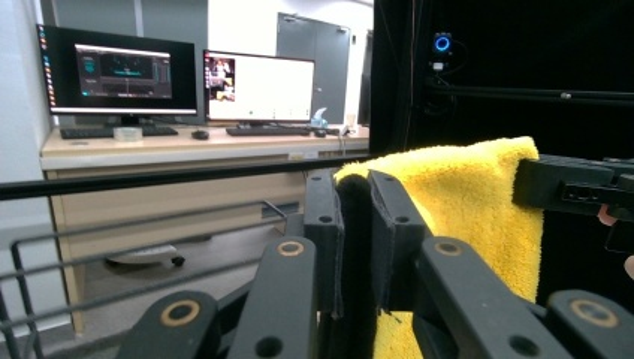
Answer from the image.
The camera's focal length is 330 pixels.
(1) Is the camera more than 6 cm away from the towel? Don't guess: give "N/A" if it isn't shown.
Solution: Yes.
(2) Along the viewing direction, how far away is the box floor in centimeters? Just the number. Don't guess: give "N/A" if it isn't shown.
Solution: N/A
